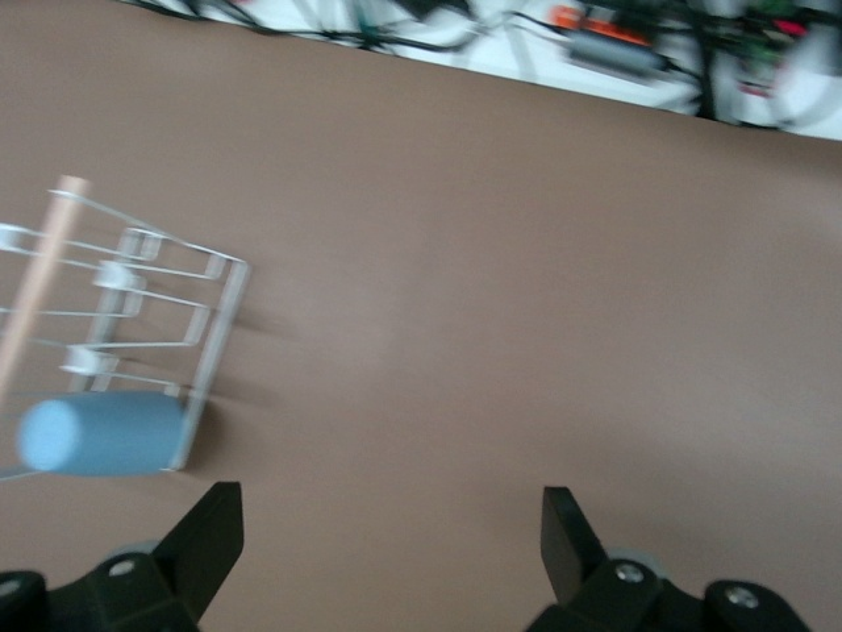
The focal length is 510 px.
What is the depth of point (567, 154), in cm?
51.5
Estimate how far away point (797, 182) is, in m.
0.490
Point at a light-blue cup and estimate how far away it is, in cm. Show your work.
Pixel: (112, 433)
Opposite edges: (101, 393), (101, 475)
Size in pixels = 475 - 393 = 82 px
True size ~ 6.6 cm
Distance from the camera = focal length * true size / size in pixels = 510 * 6.6 / 82 = 41.0 cm
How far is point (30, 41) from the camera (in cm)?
58.7
